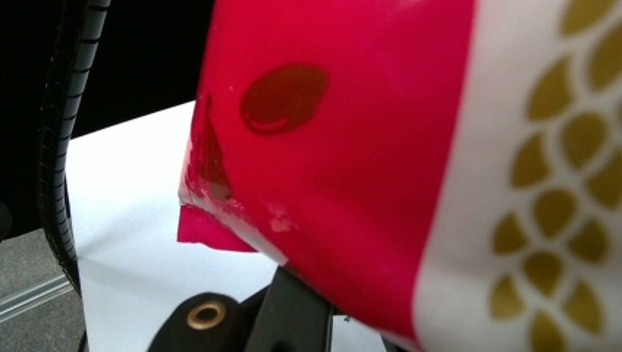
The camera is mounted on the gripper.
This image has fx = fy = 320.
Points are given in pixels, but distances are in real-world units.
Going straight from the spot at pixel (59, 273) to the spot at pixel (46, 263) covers 3.4 inches.
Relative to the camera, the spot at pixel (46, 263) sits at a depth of 42.5 inches.
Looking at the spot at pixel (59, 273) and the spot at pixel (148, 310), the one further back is the spot at pixel (59, 273).
